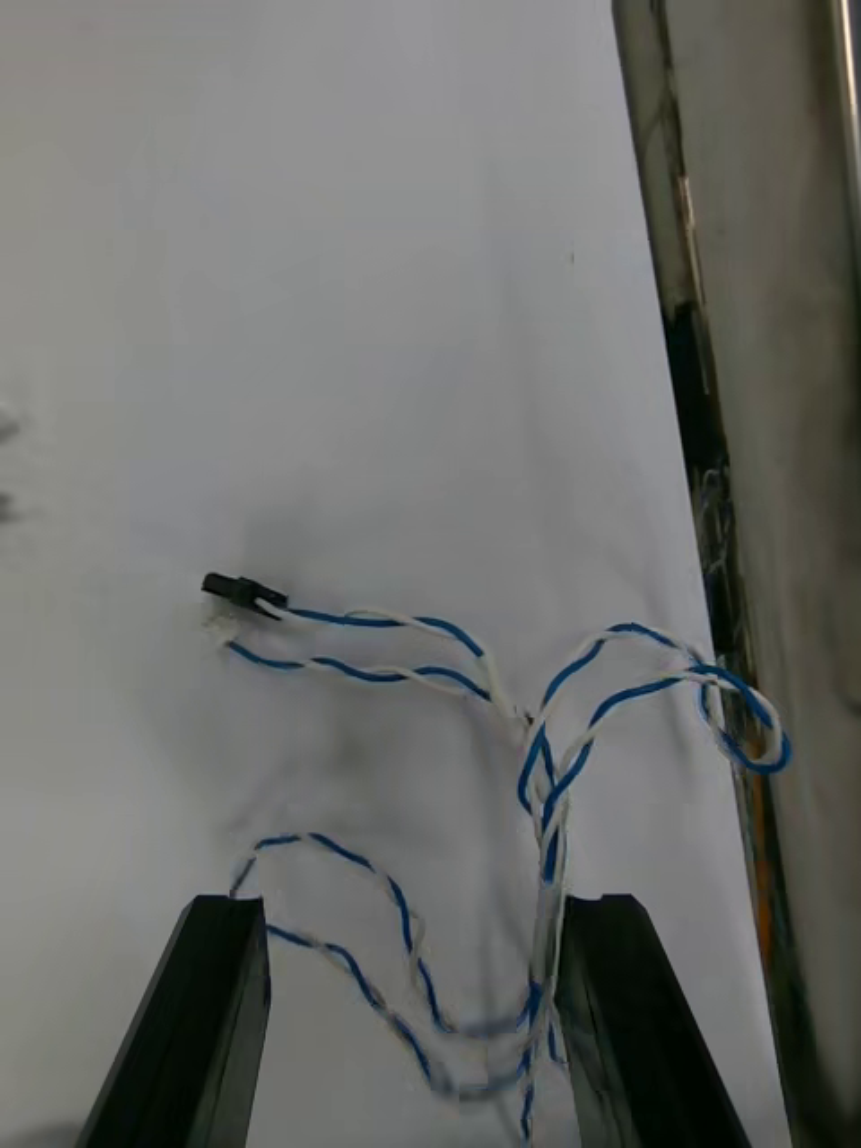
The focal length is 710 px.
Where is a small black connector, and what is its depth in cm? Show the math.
Pixel: (237, 592)
Edges: (203, 580), (286, 608)
Size in pixels = √((286 − 203)² + (608 − 580)²) = 88 px
True size ≈ 1.4 cm
Depth = focal length × true size ÷ size in pixels = 710 × 1.4 ÷ 88 = 11.3 cm
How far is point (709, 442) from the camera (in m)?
0.111
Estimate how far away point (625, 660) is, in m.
0.120
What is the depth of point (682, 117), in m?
0.098
